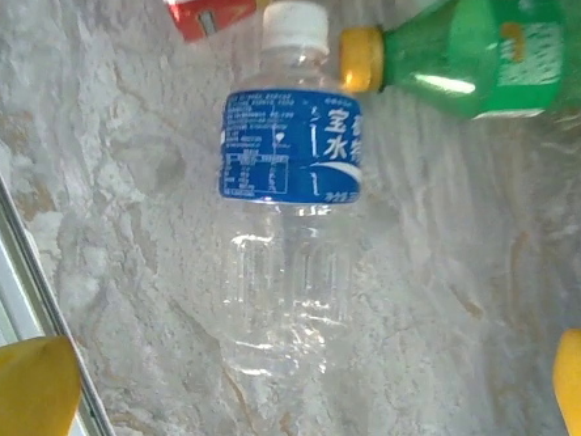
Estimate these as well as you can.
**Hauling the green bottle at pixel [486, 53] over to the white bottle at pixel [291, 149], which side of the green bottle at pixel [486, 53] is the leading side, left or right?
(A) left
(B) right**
A

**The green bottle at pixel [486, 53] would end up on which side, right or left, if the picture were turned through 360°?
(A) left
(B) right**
B

